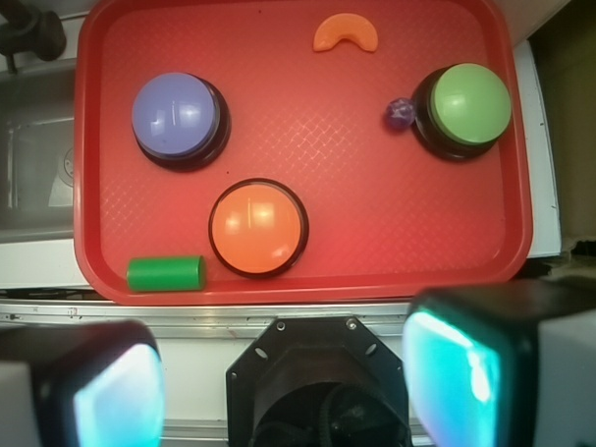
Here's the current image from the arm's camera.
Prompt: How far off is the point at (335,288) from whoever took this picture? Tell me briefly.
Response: Close to 278 mm.

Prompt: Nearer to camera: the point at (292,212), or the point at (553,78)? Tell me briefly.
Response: Looks like the point at (292,212).

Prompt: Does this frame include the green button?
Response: Yes

